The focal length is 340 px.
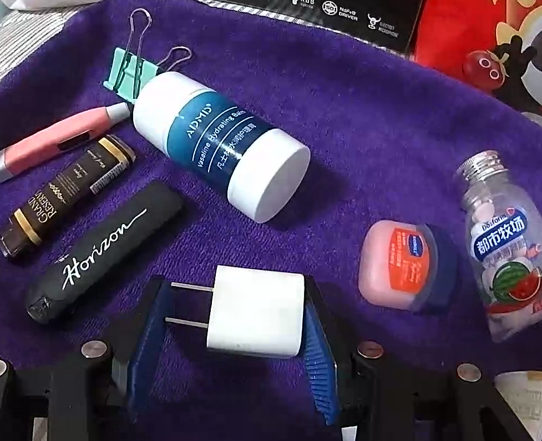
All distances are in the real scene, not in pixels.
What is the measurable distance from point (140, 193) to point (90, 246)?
0.031 metres

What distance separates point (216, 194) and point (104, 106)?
0.307 ft

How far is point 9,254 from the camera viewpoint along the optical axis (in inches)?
4.58

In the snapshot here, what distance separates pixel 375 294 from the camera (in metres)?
0.118

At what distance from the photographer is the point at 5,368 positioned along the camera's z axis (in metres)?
0.057

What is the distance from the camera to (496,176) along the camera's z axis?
5.06 inches

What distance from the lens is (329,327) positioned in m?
0.090

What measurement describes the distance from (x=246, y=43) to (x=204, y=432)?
19.3 centimetres

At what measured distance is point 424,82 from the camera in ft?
0.521

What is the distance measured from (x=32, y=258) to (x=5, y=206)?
4.1cm

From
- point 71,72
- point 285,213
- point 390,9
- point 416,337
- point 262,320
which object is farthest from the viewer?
point 390,9

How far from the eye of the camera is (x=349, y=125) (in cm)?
17.3

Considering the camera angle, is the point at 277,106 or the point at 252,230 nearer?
the point at 252,230

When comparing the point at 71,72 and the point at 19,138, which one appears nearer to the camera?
the point at 19,138

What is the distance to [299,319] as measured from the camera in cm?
9.9

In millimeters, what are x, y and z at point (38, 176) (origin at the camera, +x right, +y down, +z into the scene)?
(-121, -22, 148)

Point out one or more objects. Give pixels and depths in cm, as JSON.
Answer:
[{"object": "black Horizon case", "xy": [106, 252], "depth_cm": 12.0}, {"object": "white charger plug", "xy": [256, 312], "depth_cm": 9.9}, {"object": "dark brown tube", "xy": [67, 194], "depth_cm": 13.2}, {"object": "pink thermometer", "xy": [59, 143], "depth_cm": 14.8}, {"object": "pink Vaseline tin", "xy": [403, 266], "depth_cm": 11.6}, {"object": "green binder clip", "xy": [131, 72], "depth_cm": 16.7}]

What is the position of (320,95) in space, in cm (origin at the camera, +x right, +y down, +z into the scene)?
(2.9, -6.9, 17.9)
